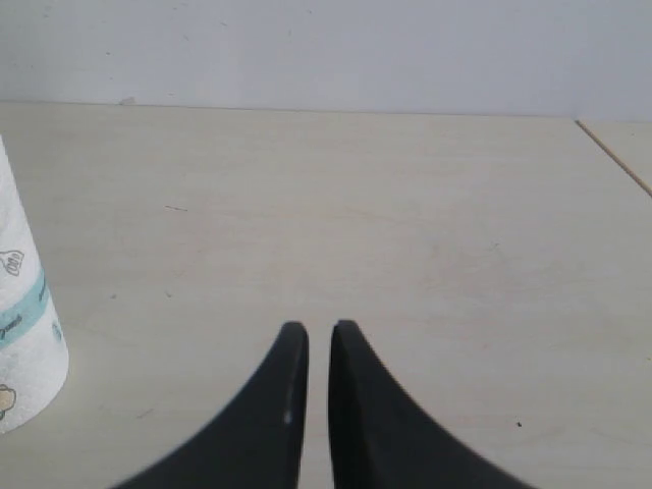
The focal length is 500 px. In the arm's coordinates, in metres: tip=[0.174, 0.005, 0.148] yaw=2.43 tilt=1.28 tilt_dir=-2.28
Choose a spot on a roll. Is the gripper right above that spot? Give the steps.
Roll: pixel (21, 306)
Where the gripper would land: below the picture
Gap right in the picture ≈ -0.152 m
Gap up in the picture ≈ 0.106 m
Picture right, in the arm's axes = (cos(yaw), sin(yaw)) = (cos(2.43), sin(2.43)) = (-0.757, 0.653)
Picture up, in the arm's axes = (-sin(yaw), cos(yaw)) = (-0.653, -0.757)
Move = gap right * picture right + gap up * picture up = -0.152 * (-0.757, 0.653) + 0.106 * (-0.653, -0.757) = (0.046, -0.179) m
New position = tip + move = (0.174, 0.005) + (0.046, -0.179) = (0.220, -0.174) m
Distance to move = sqrt(0.046^2 + (-0.179)^2) = 0.185 m
Lined up (within 0.02 m)? 0.185 >= 0.02, so no
